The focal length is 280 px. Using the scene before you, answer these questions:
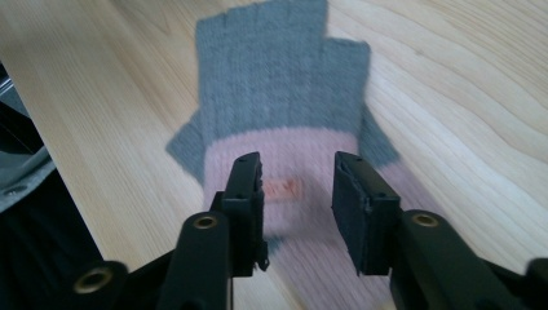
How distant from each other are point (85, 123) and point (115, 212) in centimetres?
7.2

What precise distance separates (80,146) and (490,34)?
0.273m

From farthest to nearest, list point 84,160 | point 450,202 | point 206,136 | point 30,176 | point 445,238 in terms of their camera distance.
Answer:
point 30,176 → point 84,160 → point 206,136 → point 450,202 → point 445,238

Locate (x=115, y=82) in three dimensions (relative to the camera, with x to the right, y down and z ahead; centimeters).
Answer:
(-11.6, -5.4, 20.5)

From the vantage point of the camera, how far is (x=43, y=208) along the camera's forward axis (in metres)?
0.214

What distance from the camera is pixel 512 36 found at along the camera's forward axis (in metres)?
0.158

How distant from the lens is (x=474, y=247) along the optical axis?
13.9cm

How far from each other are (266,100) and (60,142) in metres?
0.158

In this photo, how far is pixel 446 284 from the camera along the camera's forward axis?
0.049 metres

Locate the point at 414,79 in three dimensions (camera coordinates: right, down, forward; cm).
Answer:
(8.2, -4.4, 16.3)

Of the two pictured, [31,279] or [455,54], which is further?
[31,279]

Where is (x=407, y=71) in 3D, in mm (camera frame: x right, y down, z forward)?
(79, -49, 165)

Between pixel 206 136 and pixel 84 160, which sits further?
pixel 84 160

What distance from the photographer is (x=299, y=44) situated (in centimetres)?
17.3

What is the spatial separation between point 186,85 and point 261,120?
0.065 meters

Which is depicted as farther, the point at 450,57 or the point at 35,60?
the point at 35,60

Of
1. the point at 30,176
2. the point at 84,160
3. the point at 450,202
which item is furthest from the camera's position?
the point at 30,176

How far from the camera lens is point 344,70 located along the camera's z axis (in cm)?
16.6

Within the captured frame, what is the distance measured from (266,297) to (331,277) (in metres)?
0.037

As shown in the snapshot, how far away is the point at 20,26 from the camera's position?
23.7cm

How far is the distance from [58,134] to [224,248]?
21.0 centimetres

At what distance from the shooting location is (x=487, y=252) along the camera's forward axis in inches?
5.43

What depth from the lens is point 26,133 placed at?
0.230 meters
